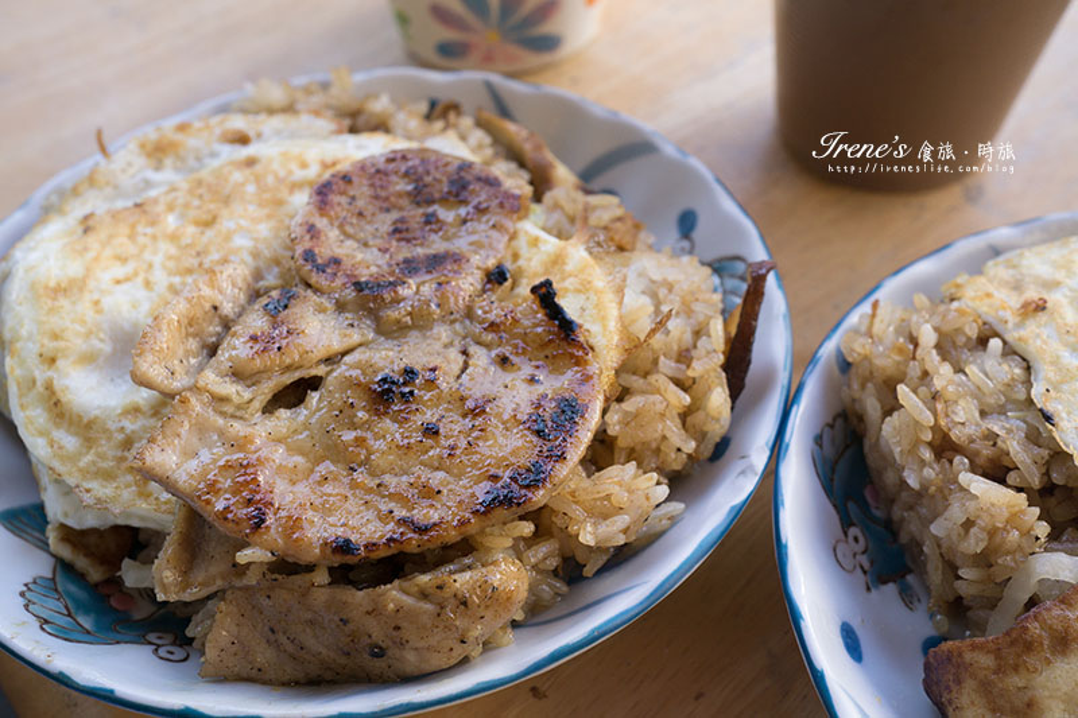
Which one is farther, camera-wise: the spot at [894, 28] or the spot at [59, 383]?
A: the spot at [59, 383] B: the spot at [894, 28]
B
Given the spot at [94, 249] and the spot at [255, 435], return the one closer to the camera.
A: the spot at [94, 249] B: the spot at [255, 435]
B
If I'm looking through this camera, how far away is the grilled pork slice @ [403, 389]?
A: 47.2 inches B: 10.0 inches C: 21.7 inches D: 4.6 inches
B
